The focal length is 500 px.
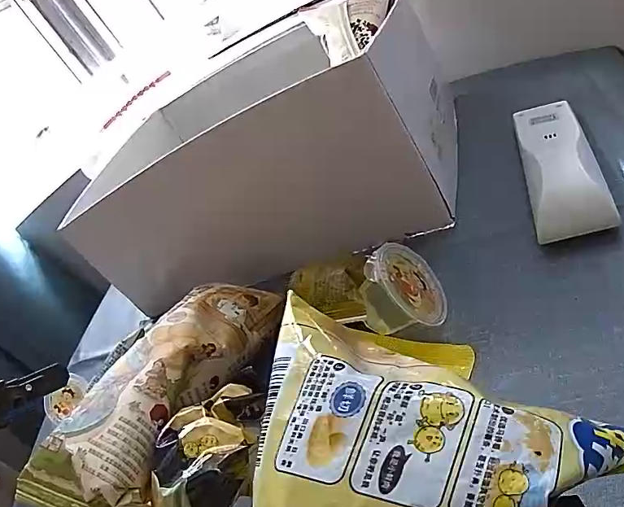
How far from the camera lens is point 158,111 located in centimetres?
52.8

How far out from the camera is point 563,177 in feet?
0.778

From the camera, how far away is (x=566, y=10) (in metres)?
0.391

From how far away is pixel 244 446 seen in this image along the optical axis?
0.621ft

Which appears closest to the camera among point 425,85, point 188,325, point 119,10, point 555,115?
point 188,325

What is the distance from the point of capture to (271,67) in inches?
18.38

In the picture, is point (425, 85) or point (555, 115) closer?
point (555, 115)

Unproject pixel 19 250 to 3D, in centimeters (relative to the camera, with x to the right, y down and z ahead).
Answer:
(-48.4, -3.5, 73.2)

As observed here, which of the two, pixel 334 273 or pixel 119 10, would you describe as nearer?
pixel 334 273

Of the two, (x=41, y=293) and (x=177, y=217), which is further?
(x=41, y=293)

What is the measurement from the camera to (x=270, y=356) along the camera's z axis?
0.286 m

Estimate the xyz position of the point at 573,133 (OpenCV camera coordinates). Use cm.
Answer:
(15.6, -8.3, 27.7)

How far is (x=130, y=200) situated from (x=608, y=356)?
31.0 centimetres

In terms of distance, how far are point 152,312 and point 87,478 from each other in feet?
0.841

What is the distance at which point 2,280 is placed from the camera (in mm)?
693

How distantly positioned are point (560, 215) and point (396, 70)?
0.125 m

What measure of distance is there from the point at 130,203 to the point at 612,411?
1.049ft

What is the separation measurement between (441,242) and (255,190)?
11.9cm

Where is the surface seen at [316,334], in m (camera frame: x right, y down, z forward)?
(0.001, 0.018, 0.111)

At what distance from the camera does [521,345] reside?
0.210 m

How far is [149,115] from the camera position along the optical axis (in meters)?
0.518

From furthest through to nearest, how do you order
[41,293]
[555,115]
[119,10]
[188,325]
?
[119,10] → [41,293] → [555,115] → [188,325]

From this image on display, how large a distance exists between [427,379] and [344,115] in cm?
19.9
